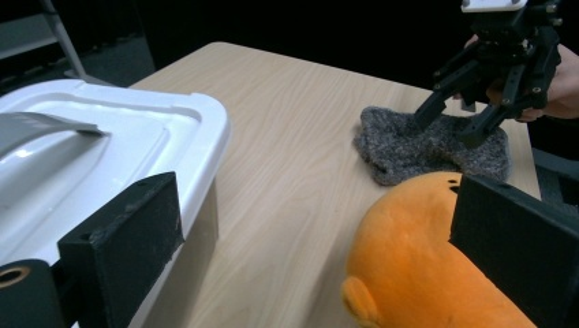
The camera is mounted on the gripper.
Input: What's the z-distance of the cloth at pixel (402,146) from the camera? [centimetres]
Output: ~34.0 centimetres.
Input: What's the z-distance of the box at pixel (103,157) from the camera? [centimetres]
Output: ~17.4 centimetres.
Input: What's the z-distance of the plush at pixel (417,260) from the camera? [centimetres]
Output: ~17.3 centimetres.
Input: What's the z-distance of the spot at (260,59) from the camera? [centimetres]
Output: ~58.2 centimetres.
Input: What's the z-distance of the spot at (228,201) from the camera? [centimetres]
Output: ~32.1 centimetres.
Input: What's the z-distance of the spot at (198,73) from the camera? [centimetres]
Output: ~53.4 centimetres.
